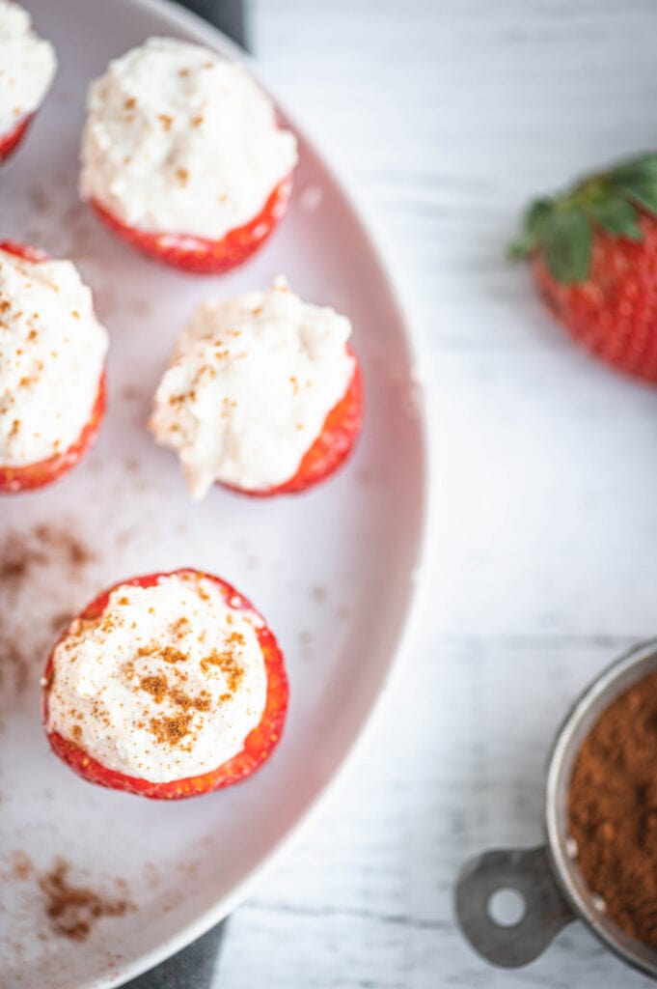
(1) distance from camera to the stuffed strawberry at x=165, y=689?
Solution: It's about 27.1cm away.
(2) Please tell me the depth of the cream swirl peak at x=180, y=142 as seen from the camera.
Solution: The depth is 28.6cm.
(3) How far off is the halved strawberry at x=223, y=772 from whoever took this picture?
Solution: Maybe 27.7cm.
